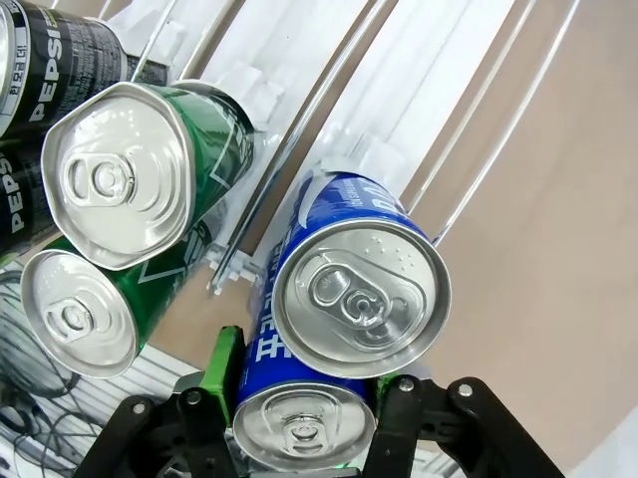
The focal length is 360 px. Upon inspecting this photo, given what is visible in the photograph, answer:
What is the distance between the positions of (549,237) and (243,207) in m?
0.23

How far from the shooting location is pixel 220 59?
0.19m

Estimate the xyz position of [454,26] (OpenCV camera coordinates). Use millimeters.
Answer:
(84, -139, 185)

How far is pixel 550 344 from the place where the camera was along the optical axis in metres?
0.28

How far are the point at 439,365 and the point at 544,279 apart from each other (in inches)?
4.54

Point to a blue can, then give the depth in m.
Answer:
(303, 423), 0.109 m

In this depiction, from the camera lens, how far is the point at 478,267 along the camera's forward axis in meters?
0.25

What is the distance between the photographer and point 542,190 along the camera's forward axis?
231mm

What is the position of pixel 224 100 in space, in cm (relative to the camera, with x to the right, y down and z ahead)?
(-4.0, -6.3, 14.0)

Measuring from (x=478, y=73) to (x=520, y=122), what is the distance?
0.153ft

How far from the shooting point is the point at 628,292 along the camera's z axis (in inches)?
10.57

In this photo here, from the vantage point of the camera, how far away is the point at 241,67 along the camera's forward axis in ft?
0.62

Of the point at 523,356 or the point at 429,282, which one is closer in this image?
the point at 429,282

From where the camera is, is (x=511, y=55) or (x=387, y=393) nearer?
(x=387, y=393)

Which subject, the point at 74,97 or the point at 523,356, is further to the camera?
the point at 523,356

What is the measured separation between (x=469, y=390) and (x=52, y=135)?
0.472 feet

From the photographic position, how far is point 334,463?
11.6 centimetres

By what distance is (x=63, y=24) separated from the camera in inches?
3.42
